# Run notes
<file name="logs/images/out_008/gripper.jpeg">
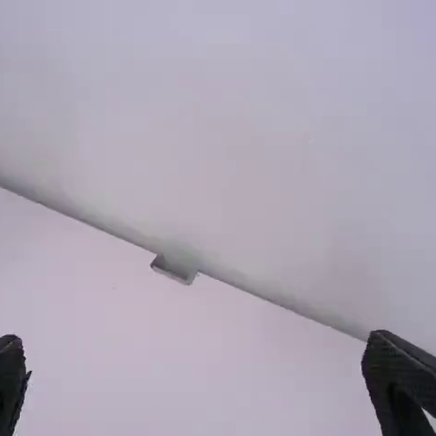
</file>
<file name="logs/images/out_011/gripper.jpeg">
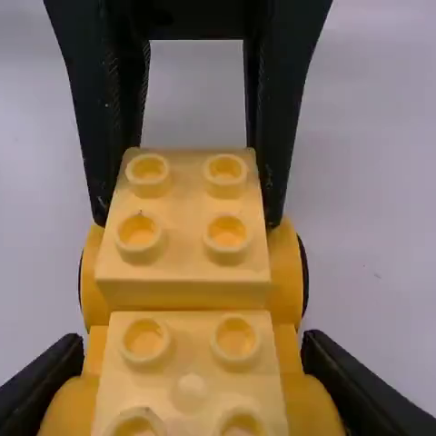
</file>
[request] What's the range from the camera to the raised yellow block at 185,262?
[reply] 6.9 cm
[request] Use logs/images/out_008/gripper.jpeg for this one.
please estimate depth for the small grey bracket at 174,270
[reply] 52.0 cm
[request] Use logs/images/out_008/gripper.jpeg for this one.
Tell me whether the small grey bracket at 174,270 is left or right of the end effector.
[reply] left
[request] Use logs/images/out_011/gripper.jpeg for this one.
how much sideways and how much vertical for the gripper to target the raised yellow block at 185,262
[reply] 0.2 cm to the left, 3.5 cm up
